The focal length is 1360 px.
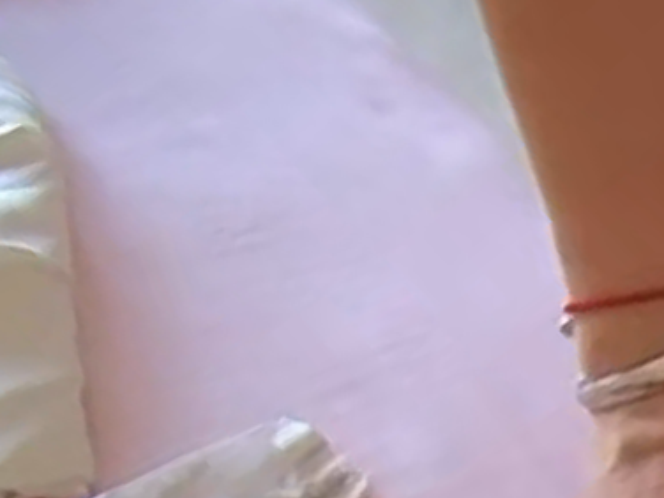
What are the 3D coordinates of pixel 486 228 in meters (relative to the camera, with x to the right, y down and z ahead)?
(0.063, -0.008, 0.572)

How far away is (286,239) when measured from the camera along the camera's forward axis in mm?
563

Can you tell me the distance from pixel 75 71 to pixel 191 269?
5.56 inches

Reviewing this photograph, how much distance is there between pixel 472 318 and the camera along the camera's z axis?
0.524 metres

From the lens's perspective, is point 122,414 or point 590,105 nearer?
point 590,105

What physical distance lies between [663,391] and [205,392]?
6.27 inches

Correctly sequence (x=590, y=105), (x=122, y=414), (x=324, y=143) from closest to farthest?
(x=590, y=105) < (x=122, y=414) < (x=324, y=143)

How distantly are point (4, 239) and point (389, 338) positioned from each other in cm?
14.7

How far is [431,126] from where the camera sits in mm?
638

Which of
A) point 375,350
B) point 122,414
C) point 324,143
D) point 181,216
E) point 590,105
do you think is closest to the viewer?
point 590,105

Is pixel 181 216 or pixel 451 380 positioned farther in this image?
pixel 181 216

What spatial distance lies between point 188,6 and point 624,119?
1.202 ft

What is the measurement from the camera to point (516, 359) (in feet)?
1.651

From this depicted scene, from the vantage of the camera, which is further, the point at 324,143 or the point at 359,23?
the point at 359,23

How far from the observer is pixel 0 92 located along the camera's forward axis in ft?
1.922

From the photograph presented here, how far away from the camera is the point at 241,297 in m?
0.527

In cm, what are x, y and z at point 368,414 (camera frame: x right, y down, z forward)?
(1.2, 5.7, 47.7)

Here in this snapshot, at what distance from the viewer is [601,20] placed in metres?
0.376

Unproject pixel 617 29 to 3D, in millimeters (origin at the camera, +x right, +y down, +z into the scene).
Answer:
(76, -59, 377)

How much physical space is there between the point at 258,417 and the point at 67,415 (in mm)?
66

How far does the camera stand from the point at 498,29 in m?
0.379

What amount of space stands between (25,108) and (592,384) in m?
0.288

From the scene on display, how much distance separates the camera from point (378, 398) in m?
0.484
